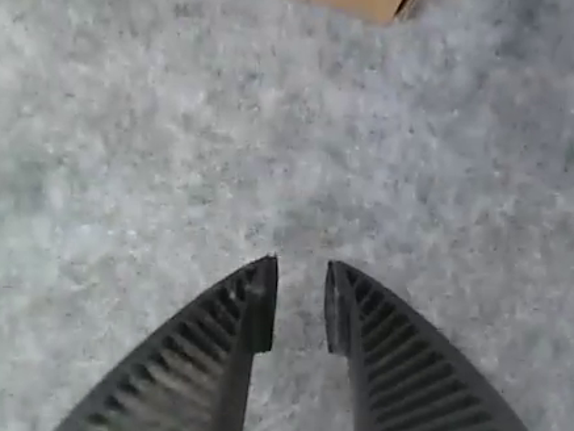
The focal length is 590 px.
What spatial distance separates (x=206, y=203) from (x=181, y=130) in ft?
0.076

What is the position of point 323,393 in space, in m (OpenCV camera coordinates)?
(0.010, 0.050, 0.168)

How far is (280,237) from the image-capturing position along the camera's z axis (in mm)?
175

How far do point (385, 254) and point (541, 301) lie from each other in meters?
0.047

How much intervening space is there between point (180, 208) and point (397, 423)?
0.106 m

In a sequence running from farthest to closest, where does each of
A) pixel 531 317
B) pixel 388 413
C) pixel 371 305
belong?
pixel 531 317, pixel 371 305, pixel 388 413

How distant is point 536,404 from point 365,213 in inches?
2.81

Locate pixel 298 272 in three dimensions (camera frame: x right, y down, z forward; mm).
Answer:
(3, 16, 172)

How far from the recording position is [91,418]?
0.089 m

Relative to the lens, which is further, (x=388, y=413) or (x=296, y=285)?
(x=296, y=285)

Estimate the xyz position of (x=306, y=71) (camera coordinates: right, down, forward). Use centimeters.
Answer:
(0.6, -4.4, 17.8)

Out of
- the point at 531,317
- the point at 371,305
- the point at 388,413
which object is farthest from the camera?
the point at 531,317

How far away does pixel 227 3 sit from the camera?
182mm

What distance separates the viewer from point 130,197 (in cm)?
18.0

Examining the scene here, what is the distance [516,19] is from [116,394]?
0.154 metres

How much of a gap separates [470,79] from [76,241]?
127 mm

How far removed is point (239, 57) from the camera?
0.593 ft

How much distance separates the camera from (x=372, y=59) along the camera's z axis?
0.177 metres

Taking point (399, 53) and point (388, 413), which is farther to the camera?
point (399, 53)

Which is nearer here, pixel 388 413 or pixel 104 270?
pixel 388 413

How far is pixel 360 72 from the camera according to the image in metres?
0.176

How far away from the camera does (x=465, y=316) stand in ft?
0.548

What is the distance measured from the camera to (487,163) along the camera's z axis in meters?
0.172
